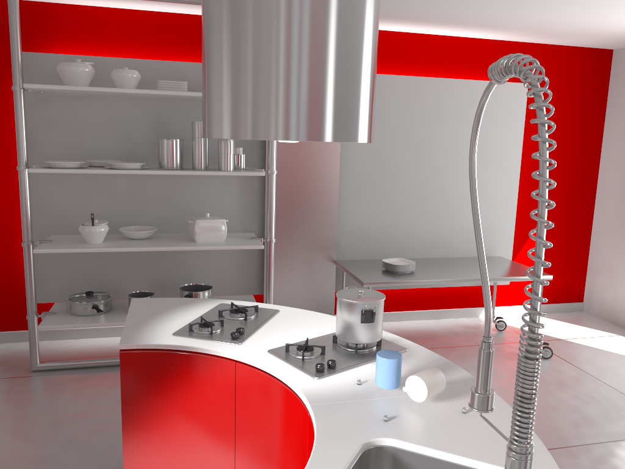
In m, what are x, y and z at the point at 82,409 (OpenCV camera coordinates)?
(-1.40, 1.07, 3.30)

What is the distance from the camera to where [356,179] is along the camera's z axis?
176 inches

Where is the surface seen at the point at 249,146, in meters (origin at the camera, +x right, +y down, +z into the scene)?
(-0.49, -0.69, 4.21)

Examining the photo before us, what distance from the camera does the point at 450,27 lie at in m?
4.44

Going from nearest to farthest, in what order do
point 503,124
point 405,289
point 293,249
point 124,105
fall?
point 124,105, point 293,249, point 503,124, point 405,289

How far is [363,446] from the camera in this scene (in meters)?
1.41

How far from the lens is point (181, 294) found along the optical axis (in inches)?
153

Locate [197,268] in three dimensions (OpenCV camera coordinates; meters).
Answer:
(-0.91, 0.27, 4.28)

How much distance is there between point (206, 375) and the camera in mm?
2037

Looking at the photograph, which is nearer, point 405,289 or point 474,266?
point 474,266

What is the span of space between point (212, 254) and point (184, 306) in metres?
1.80

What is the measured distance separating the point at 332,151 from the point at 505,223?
1778 mm

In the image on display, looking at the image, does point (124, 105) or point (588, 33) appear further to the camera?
point (588, 33)

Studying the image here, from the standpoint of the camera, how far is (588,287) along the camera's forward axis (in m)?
5.54

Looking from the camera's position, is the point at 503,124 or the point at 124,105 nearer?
the point at 124,105

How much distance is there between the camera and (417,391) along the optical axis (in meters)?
1.60

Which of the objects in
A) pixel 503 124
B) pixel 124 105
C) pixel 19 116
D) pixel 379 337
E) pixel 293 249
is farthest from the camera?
pixel 503 124

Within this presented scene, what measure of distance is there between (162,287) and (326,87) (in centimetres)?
291

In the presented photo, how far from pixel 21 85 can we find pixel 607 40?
4.71 metres

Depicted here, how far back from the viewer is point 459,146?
4640 mm

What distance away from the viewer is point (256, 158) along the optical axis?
13.9 ft

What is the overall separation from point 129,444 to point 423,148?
11.0ft

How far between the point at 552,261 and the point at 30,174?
4745 mm
